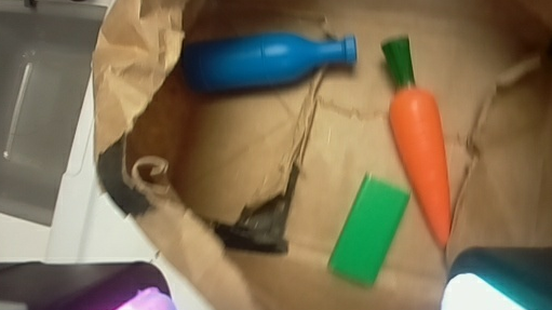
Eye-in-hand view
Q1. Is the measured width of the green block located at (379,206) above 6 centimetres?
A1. No

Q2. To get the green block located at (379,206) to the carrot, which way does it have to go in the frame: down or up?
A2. Up

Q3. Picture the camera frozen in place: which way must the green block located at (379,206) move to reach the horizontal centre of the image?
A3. Left

